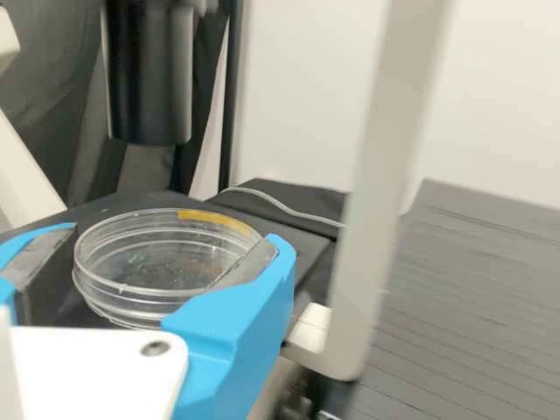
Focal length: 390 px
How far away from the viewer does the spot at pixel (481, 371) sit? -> It's about 0.232 m away.
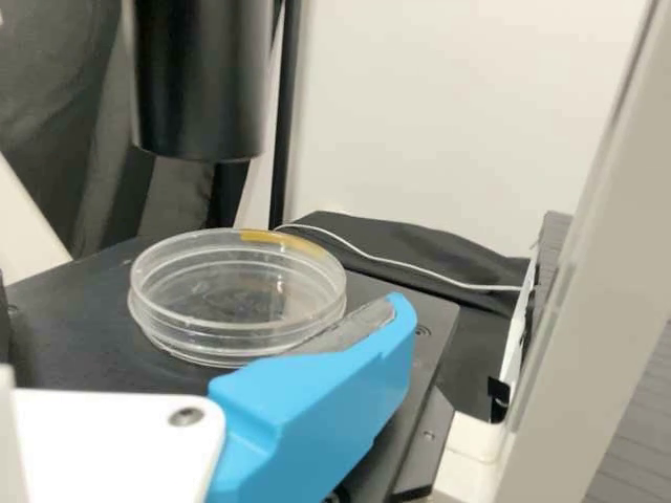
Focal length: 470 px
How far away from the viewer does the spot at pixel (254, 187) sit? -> It's about 0.941 m away.
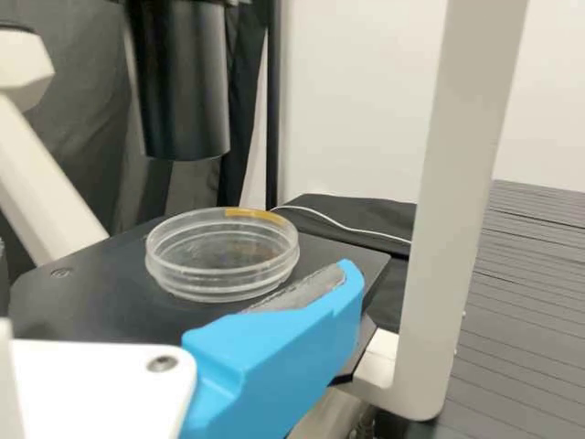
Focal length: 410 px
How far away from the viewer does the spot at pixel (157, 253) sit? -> It's about 0.230 m away.
